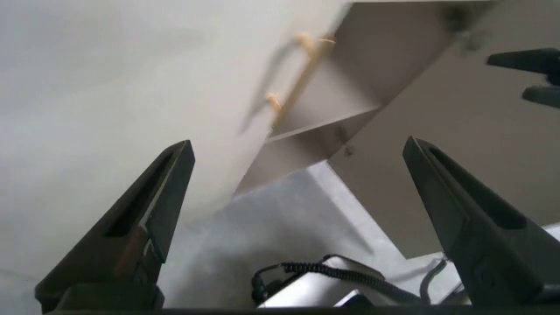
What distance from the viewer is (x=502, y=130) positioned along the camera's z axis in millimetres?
539

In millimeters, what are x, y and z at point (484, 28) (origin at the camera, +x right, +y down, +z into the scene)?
(363, -234, 495)

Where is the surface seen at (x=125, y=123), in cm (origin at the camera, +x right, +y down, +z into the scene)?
(-12.3, -3.0, 22.8)

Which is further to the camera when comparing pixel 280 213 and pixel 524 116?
pixel 280 213

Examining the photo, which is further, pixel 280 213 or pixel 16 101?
pixel 280 213

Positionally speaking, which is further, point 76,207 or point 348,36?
point 348,36

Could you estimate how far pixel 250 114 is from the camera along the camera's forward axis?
345 mm

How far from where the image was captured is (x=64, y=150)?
0.217 metres

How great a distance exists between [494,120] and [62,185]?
2.243 feet

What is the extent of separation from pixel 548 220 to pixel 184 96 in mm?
707

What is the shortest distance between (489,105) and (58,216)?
705 millimetres

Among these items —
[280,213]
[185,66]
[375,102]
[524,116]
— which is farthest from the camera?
[280,213]

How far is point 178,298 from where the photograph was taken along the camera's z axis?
721 millimetres

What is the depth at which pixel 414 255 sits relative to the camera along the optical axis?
2.804ft

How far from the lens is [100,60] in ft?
0.535

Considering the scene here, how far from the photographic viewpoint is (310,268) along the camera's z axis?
0.625m

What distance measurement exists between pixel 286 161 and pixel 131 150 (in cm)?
62.1

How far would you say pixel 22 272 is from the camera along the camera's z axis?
0.429 meters

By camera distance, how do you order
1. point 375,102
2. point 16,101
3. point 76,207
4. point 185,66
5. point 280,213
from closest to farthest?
point 16,101, point 185,66, point 76,207, point 375,102, point 280,213

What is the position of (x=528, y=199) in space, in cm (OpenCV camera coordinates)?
(49.8, 7.7, 56.1)

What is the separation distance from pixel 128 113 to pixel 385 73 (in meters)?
0.615

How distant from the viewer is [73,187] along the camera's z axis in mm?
275

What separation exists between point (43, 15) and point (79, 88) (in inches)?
2.09
